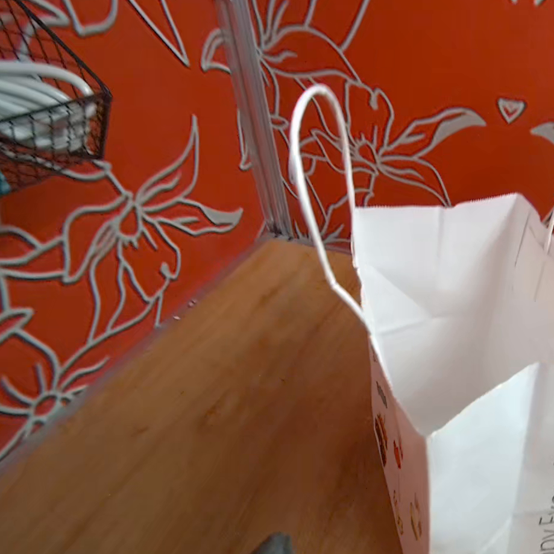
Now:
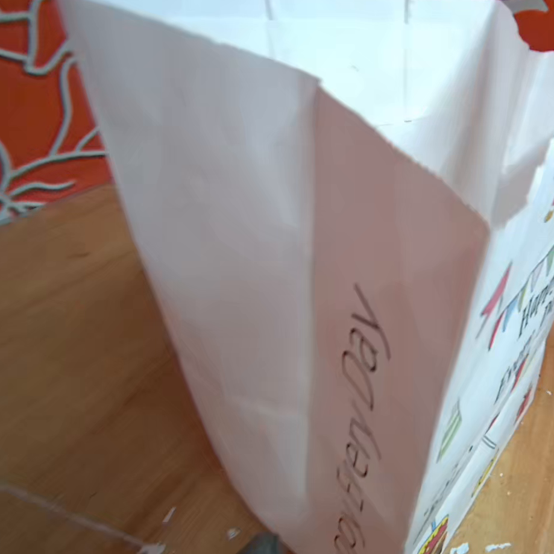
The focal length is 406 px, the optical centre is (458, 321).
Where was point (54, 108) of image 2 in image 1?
[88, 303]
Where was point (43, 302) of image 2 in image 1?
[125, 483]
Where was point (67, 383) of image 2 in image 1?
[172, 551]
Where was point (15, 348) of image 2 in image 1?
[118, 532]
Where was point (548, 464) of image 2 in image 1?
out of view
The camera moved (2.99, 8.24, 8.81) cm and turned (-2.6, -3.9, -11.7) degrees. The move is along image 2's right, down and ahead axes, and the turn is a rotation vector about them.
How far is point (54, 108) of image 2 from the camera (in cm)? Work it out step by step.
Same point in image 1: (88, 303)
Lens distortion: small, but non-square pixels can throw off triangulation
Depth ~ 43.7 cm
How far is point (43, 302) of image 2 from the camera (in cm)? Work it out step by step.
Same point in image 1: (125, 483)
Lens distortion: small, but non-square pixels can throw off triangulation
Depth ~ 35.9 cm
